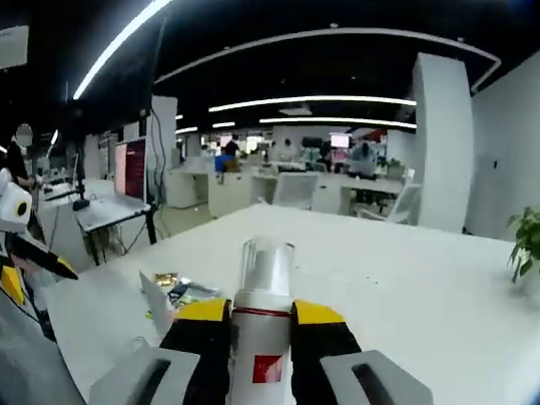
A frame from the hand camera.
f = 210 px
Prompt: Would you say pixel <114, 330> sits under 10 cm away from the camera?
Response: no

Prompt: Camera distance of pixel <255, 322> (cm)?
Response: 8.9

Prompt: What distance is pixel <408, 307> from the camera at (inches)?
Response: 8.5

